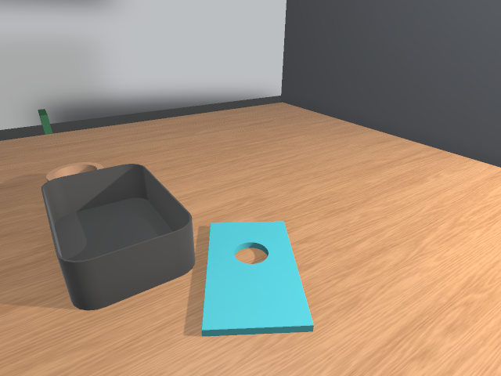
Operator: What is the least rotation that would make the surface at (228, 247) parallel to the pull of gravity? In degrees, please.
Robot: 90
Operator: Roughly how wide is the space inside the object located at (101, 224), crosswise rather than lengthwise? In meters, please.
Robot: 0.161
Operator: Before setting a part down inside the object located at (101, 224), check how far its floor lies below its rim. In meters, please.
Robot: 0.071
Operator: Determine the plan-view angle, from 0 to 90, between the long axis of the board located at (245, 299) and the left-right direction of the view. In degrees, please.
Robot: 86
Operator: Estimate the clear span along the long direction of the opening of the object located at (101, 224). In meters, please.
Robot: 0.254
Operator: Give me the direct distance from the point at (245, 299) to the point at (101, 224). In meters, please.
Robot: 0.302
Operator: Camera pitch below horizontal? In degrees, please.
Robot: 27
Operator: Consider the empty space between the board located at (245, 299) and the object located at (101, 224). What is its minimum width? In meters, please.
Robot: 0.018
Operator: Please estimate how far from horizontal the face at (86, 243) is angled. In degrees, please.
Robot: 0
